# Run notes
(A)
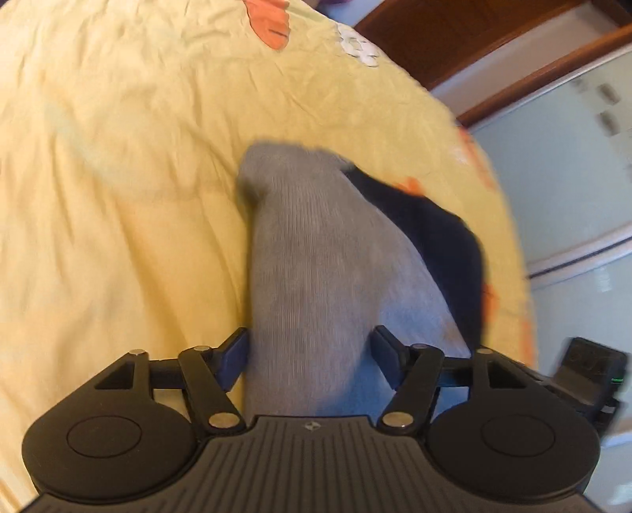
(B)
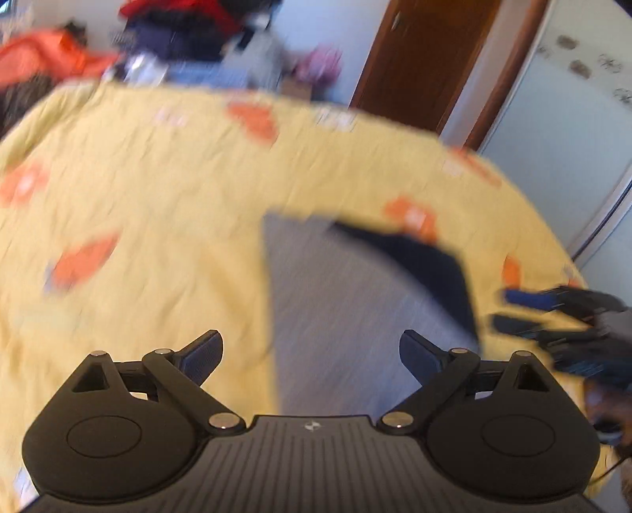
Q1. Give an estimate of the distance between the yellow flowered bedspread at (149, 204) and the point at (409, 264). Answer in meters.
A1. 0.296 m.

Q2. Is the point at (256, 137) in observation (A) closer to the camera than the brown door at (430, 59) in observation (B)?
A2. Yes.

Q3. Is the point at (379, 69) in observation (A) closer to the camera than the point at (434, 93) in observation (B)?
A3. Yes.

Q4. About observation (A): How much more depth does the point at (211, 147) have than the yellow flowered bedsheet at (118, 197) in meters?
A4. 0.048 m.

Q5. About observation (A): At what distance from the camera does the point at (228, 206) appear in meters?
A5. 0.165 m.

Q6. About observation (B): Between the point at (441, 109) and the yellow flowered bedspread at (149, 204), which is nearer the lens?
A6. The yellow flowered bedspread at (149, 204).

